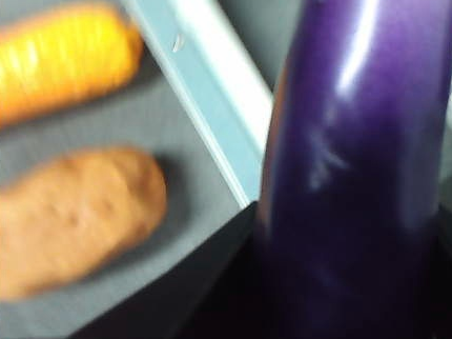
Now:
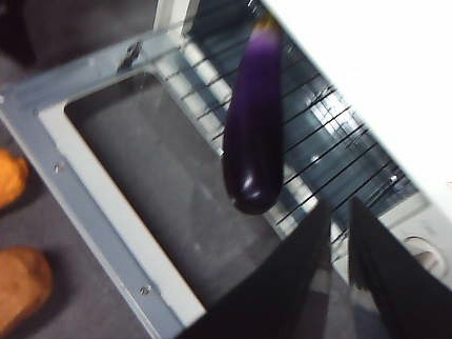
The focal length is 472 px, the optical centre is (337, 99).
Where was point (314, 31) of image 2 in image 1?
out of view
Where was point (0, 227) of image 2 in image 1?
[106, 117]
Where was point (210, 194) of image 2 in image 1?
hidden
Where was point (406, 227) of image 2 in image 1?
out of view
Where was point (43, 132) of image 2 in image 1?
out of view
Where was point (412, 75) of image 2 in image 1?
out of view
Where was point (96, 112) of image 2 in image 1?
out of view
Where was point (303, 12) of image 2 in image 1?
out of view
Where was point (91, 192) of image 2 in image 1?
[222, 80]
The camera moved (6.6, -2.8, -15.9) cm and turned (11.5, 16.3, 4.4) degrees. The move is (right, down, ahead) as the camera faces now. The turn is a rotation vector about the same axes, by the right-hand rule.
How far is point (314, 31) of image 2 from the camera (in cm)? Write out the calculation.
Same point in image 1: out of view, so can't triangulate
Estimated depth ≈ 34.7 cm
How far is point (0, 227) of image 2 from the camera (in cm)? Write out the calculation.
Same point in image 1: (106, 117)
Lens distortion: small
With the camera's turn undone = (106, 117) rotated by (-11.5, -16.3, -4.4) degrees = (-101, 258)
Shift in x = -101 − 0 = -101 px
Pixels from centre = -101 − 337 = -438 px
Depth = (focal length × move right − pixels from centre × move ahead) / shift = (472 × 6.6 − (-438) × (-15.9)) / (-101) = (3115.2 − 6964.2) / (-101) = -3849 / (-101) = 38.1 cm
